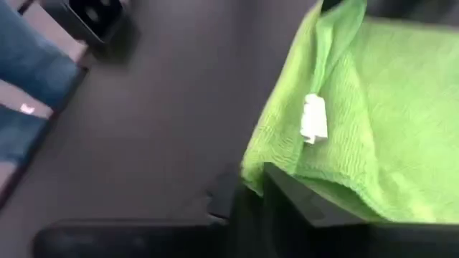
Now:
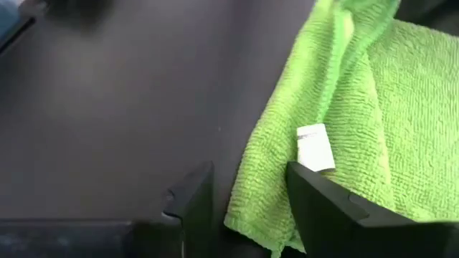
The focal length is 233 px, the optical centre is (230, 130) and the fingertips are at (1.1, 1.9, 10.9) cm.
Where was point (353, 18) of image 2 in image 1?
[333, 29]
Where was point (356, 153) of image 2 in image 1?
[344, 131]
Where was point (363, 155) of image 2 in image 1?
[349, 134]
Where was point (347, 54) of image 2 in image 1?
[331, 55]
